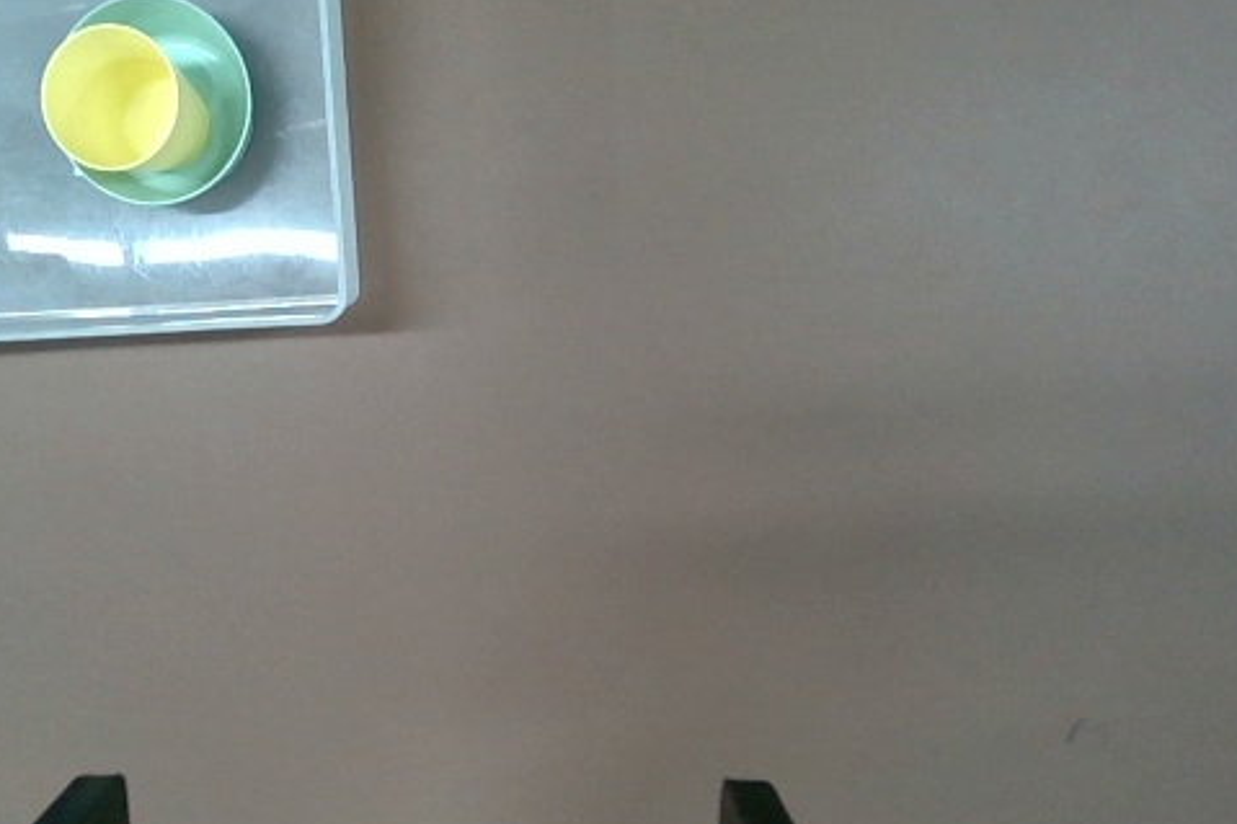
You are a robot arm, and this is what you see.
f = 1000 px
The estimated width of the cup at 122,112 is 3.3 inches.
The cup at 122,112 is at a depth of 22.1 inches.
